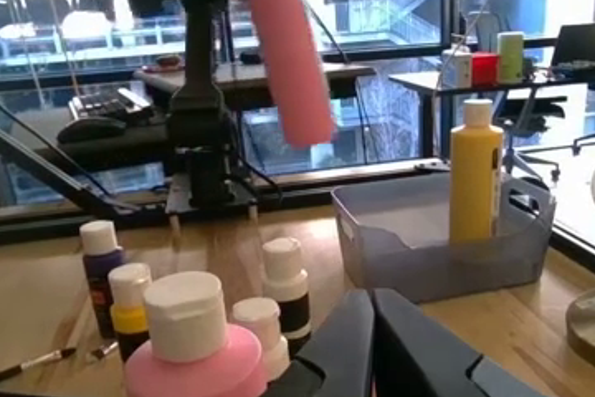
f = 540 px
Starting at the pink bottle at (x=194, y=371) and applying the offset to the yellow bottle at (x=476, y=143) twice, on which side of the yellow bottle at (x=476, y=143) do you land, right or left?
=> Right.
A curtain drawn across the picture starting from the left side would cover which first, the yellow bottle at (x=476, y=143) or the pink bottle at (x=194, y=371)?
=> The pink bottle.
